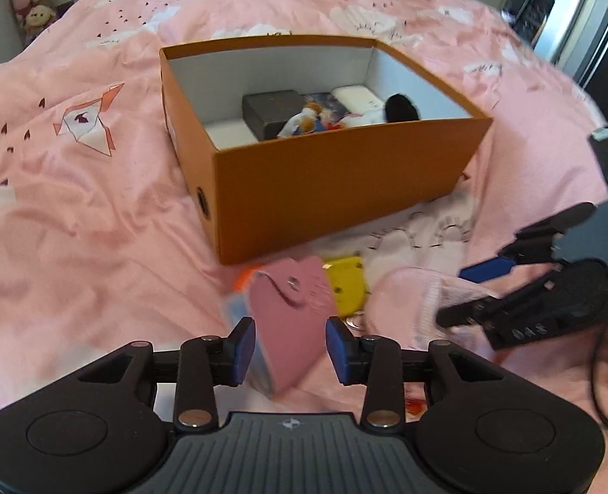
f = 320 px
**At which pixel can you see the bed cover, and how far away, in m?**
(75, 219), 0.216 m

